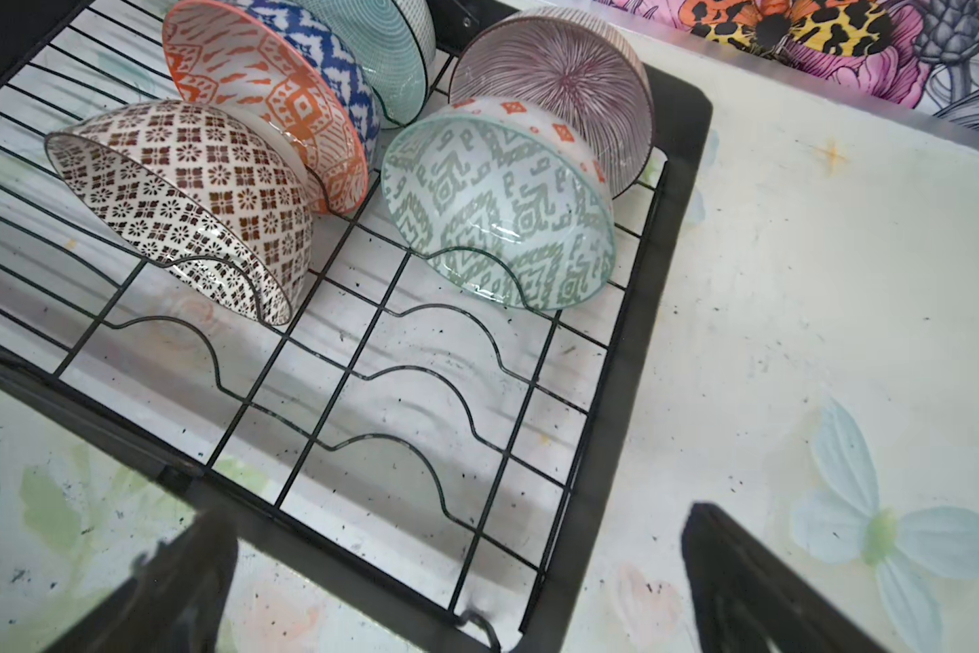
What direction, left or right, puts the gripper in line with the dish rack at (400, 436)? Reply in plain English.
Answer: Left for the dish rack.
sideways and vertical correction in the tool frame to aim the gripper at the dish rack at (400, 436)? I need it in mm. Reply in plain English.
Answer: It's 31 millimeters to the left and 97 millimeters down in the gripper's frame.
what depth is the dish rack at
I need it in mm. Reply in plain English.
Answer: Somewhere near 245 millimeters.
